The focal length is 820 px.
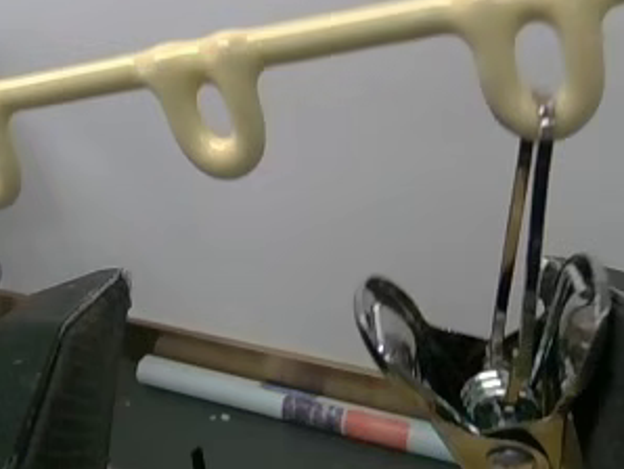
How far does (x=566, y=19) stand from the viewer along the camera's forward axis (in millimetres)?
92

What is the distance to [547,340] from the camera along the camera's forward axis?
92 mm

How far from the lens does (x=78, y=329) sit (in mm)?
83

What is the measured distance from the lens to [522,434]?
0.096 meters

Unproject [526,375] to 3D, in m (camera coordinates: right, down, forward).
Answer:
(0.024, 0.016, 0.094)

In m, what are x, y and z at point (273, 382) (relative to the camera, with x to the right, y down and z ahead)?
(-0.057, 0.211, 1.184)

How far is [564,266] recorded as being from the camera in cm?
9.3

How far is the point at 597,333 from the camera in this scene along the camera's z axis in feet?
0.288

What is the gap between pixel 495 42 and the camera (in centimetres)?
9.5

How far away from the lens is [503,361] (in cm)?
9.7
